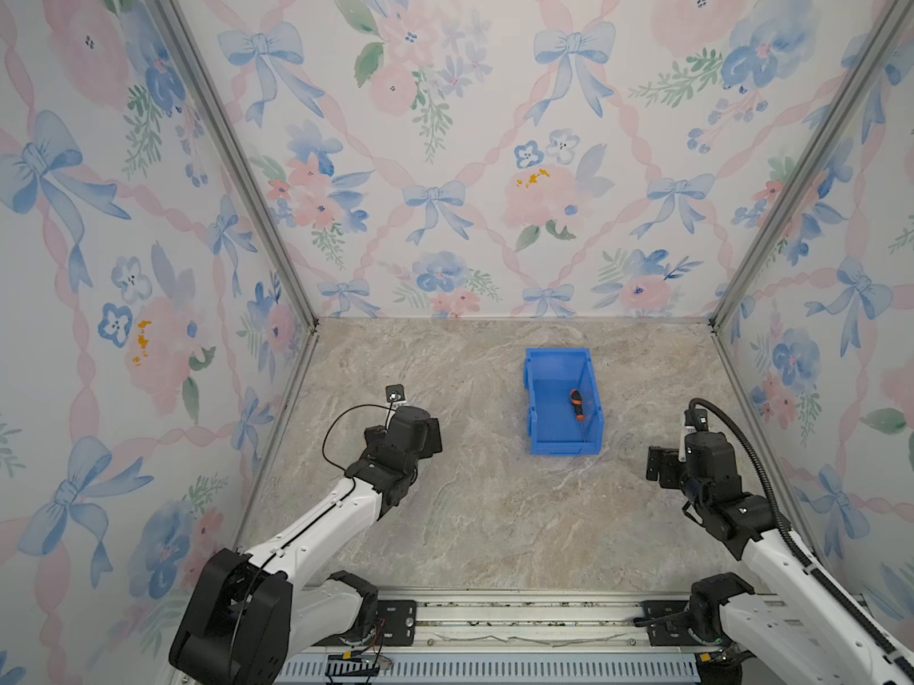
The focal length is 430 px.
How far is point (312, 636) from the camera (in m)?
0.551
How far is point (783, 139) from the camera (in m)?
0.867
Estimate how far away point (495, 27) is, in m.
0.740
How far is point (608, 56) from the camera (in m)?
0.772
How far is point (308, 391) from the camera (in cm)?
107.8
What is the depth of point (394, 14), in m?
0.726
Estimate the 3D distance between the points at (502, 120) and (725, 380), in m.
0.825
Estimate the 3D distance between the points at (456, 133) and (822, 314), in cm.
83.9
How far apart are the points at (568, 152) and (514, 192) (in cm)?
13.9
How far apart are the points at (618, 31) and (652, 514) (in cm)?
90.9
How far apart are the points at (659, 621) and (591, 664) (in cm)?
13.7
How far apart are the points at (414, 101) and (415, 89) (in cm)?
2.3
